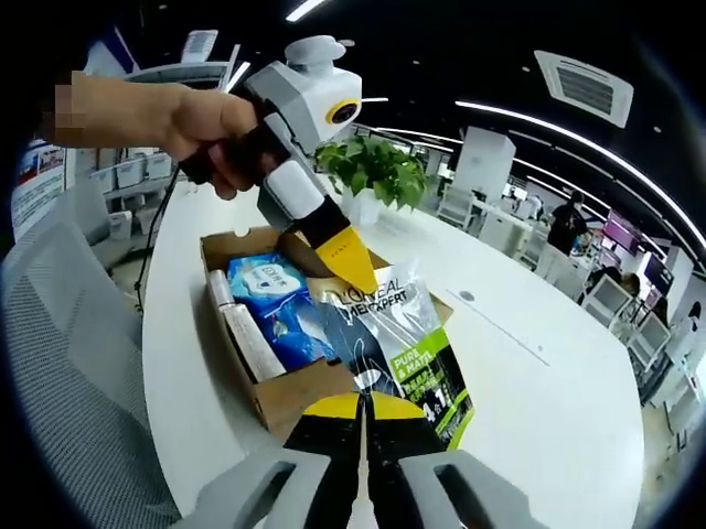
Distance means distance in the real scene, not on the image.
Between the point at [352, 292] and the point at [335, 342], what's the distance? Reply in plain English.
About 1.2 inches apart.
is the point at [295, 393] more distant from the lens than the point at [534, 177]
No
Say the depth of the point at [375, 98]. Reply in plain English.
166.4 inches from the camera.
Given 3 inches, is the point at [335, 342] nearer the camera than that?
No
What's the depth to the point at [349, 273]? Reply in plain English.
Roughly 5.2 inches from the viewpoint.
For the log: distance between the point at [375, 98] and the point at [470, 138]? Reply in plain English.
Roughly 96.0 inches in a straight line.
